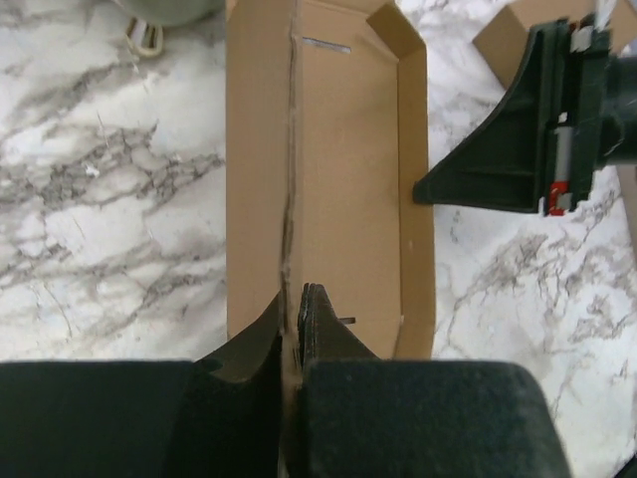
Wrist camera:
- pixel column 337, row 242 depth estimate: 0.265 meters
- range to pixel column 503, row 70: 0.400 meters
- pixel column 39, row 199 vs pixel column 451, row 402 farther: pixel column 39, row 199
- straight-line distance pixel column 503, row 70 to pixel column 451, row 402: 0.451 meters
